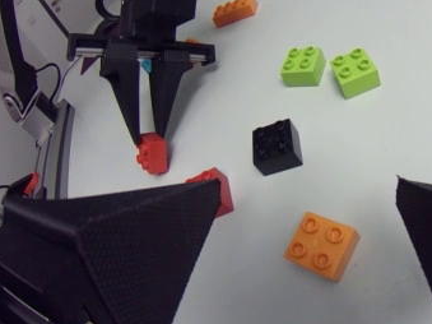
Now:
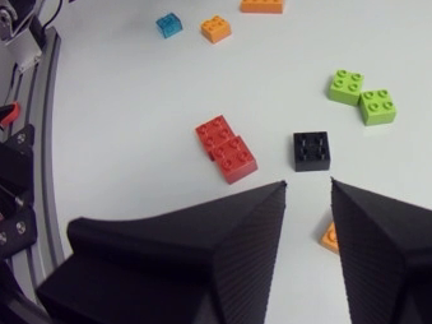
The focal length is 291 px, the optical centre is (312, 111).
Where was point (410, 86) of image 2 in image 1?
[400, 37]
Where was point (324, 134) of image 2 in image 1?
[285, 122]
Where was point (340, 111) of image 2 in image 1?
[312, 92]
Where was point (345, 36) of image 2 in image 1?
[320, 12]
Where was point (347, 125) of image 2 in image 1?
[322, 104]
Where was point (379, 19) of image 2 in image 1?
out of view
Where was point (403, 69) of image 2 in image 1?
[389, 22]
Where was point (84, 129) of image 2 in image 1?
[91, 181]
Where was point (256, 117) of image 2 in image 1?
[226, 126]
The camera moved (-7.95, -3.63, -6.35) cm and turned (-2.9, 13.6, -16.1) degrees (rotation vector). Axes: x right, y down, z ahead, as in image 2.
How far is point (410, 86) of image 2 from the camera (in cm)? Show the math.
In image 1: (400, 37)
Lens distortion: too large to triangulate
Depth by eye ≈ 33.7 cm
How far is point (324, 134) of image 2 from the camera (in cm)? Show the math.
In image 1: (285, 122)
Lens distortion: small
Without the rotation = (285, 122) rotated by (2.9, -13.6, 16.1) degrees = (213, 89)
Disparity in x = 213 - 324 = -111 px
Pixels from centre = 213 - 312 = -99 px
Depth = (focal length * move right - pixels from centre * move ahead) / disparity = (291 * (-7.95) - (-99) * (-6.35)) / (-111) = (-2313.45 - 628.65) / (-111) = -2942.1 / (-111) = 26.5 cm
